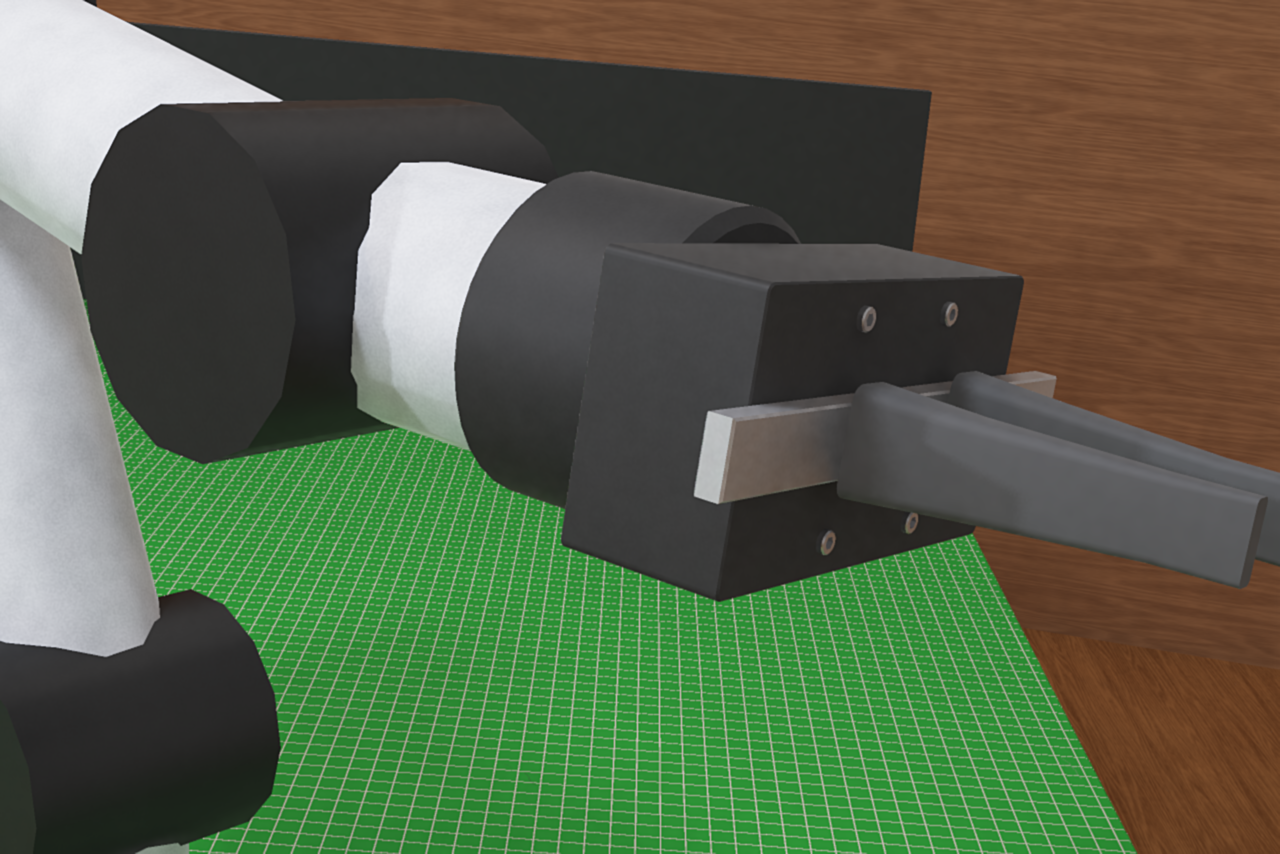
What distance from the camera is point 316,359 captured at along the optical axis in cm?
41.5

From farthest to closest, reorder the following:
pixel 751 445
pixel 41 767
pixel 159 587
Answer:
pixel 159 587 → pixel 41 767 → pixel 751 445

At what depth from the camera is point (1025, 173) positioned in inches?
116.96

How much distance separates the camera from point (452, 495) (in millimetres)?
1318

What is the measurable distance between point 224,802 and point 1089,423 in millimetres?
347

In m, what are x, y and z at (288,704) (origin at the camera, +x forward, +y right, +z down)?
(0.961, -0.177, 0.140)

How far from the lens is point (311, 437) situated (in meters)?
0.439

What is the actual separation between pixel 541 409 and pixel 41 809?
25.6 centimetres

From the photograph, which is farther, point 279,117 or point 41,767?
point 41,767

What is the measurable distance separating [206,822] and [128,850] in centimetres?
2.9

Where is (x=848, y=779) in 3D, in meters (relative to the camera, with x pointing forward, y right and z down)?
(0.931, 0.102, 0.172)

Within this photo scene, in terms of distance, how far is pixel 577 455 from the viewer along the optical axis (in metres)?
0.357

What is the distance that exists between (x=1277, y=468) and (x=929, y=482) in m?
2.801

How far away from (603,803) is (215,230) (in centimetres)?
51.9

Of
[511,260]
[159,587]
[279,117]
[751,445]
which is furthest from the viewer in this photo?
[159,587]

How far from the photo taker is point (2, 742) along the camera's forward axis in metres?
0.558

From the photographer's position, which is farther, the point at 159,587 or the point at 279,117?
the point at 159,587

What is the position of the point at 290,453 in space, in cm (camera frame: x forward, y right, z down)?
(138.2, -25.3, 1.9)

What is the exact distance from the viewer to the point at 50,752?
556 millimetres

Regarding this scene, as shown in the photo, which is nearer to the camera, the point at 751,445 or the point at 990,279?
the point at 751,445

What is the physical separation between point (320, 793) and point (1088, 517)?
0.601m

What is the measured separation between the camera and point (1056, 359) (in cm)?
302.7

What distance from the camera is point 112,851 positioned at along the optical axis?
1.905ft
